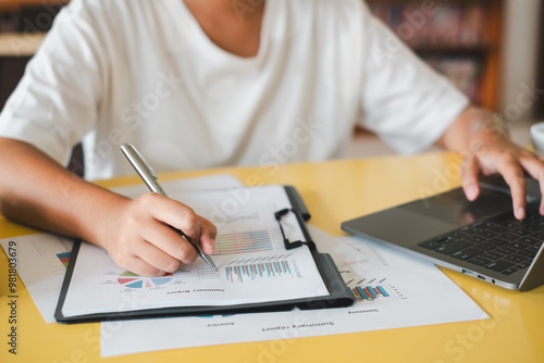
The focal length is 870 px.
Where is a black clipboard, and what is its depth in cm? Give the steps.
Location: (305, 303)
Edge pixels: (54, 312), (335, 266)
Span in pixels = sqrt((335 - 54)^2 + (312 - 266)^2) = 285 px
Physical span: about 22.0 cm
Depth = focal length * physical span / span in pixels = 870 * 22.0 / 285 = 67.2 cm
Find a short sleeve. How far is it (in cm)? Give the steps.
Location: (404, 92)
Edge pixels: (365, 11), (432, 144)
Span in pixels = sqrt((432 - 365)^2 + (144 - 11)^2) = 149 px
Physical span: about 20.6 cm
Depth = focal length * physical span / span in pixels = 870 * 20.6 / 149 = 120.3 cm
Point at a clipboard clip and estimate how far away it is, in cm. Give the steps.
Location: (303, 228)
Edge pixels: (280, 210), (311, 249)
Span in pixels = sqrt((311 - 280)^2 + (249 - 210)^2) = 50 px
Physical span: about 4.5 cm
Depth = focal length * physical span / span in pixels = 870 * 4.5 / 50 = 78.3 cm
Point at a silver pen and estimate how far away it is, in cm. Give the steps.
Location: (156, 188)
Edge pixels: (124, 144), (215, 270)
Span in pixels = sqrt((215 - 124)^2 + (270 - 144)^2) = 155 px
Physical span: about 13.1 cm
Depth = focal length * physical span / span in pixels = 870 * 13.1 / 155 = 73.5 cm
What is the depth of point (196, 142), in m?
1.135
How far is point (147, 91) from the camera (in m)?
1.119
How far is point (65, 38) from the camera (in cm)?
102.3
